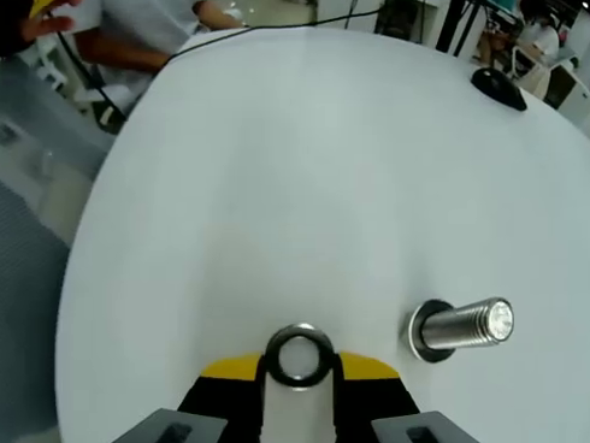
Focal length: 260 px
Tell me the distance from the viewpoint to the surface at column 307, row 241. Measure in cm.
about 15.0 cm

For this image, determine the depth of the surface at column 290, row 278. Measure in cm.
about 14.0 cm

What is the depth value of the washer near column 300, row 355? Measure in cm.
about 12.0 cm

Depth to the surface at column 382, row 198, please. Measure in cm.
about 16.4 cm

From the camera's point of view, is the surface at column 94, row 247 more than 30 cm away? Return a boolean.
false

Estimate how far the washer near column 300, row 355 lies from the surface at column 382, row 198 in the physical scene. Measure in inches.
about 4.4 in

